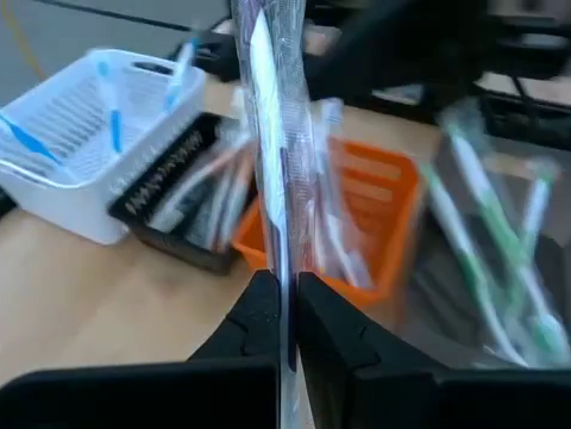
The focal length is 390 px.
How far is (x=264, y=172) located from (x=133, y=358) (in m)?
0.223

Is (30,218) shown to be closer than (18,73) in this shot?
Yes

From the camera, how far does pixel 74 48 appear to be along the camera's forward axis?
246.4 centimetres

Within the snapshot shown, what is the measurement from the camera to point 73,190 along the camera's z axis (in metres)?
0.271

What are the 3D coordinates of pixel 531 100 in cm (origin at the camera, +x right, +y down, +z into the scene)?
(27.0, -12.6, 45.0)

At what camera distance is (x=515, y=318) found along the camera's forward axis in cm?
27.2

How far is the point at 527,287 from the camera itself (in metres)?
0.275

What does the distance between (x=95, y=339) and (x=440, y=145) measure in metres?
0.312

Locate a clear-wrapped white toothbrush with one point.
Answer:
(273, 156)

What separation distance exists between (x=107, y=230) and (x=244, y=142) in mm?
142

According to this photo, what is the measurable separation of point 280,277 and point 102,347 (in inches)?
9.31

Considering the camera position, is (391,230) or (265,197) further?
(391,230)

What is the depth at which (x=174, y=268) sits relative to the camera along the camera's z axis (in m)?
0.326

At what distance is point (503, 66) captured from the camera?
0.173 meters

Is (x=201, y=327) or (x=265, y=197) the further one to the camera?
(x=201, y=327)

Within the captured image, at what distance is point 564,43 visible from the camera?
0.528 ft

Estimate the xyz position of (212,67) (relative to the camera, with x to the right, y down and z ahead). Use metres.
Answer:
(-0.105, -0.209, 0.542)

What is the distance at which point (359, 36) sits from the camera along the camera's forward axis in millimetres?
142
